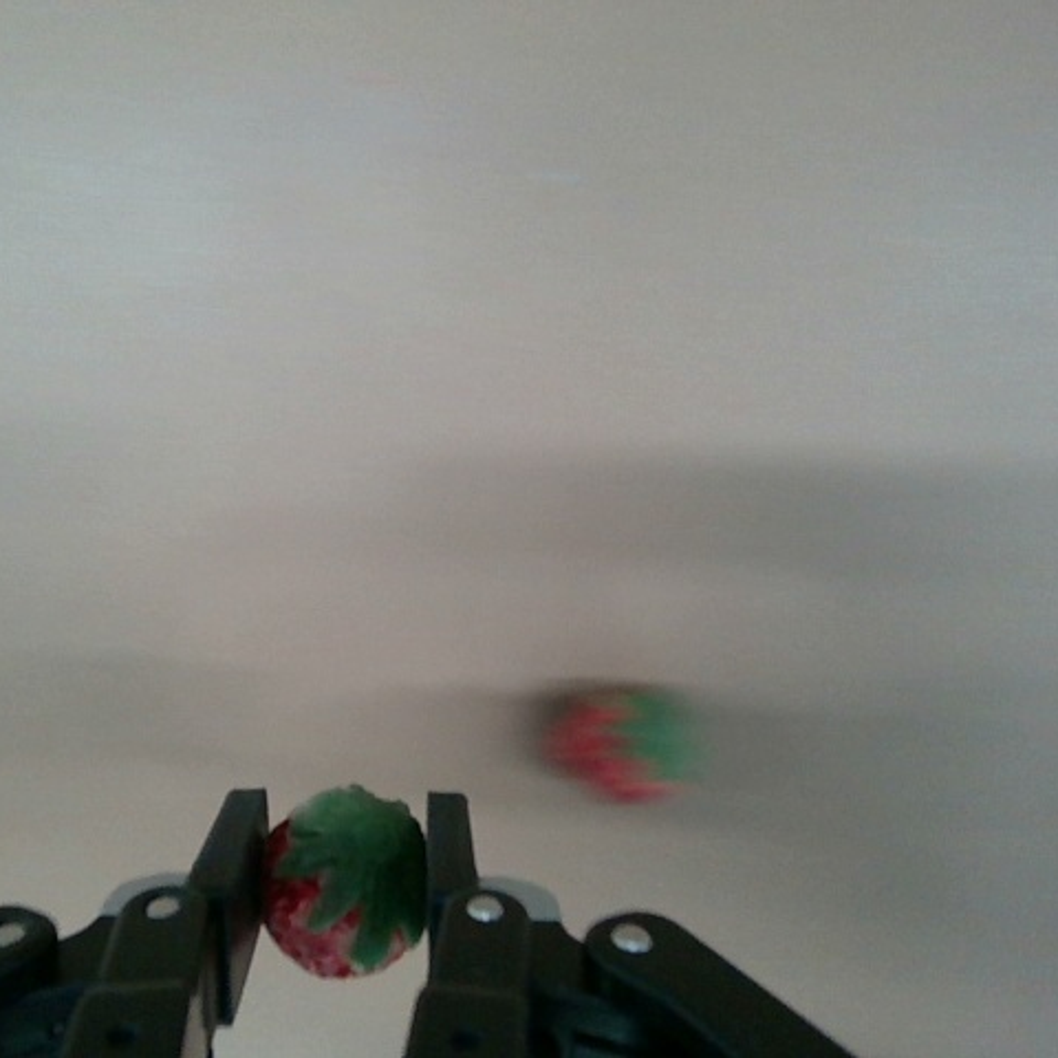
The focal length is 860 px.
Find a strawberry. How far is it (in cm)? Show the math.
Pixel: (344, 882)
Opposite edges: (346, 787), (346, 977)
Span in the image = 977 - 787 = 190 px
Real span ≈ 3.1 cm
Distance = focal length * real span / span in the image = 860 * 3.1 / 190 = 14.0 cm
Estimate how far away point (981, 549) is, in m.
0.234
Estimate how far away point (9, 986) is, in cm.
10.2
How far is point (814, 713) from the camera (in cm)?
24.8
